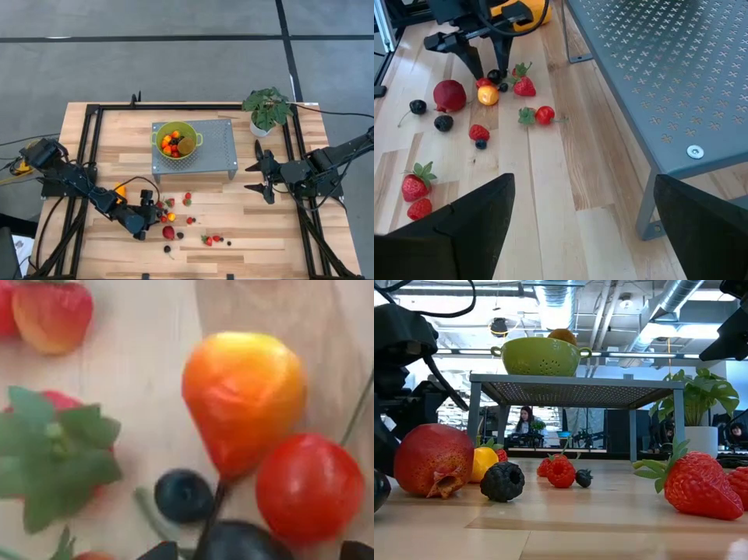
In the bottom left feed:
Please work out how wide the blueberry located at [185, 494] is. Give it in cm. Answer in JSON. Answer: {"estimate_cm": 1.6}
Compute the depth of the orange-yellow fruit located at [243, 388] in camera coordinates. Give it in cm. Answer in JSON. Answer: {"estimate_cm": 10.9}
